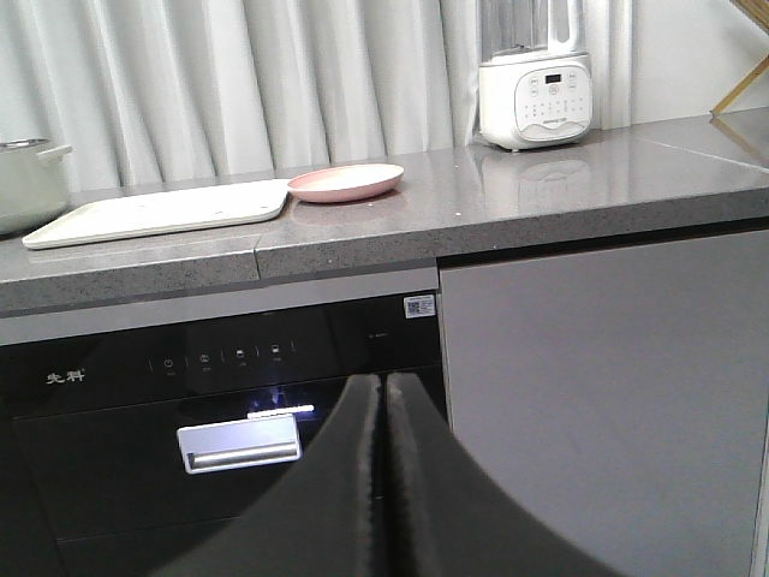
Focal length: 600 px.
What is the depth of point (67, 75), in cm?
126.2
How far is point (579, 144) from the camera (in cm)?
118.3
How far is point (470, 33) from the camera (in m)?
1.274
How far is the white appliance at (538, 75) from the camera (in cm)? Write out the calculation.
Physical size ≈ 21.3 cm
Opposite edges: (480, 75), (590, 75)
Apparent size = 590 − 480 = 110 px
Depth = focal length × physical size ÷ apparent size = 600 × 21.3 ÷ 110 = 116.2 cm
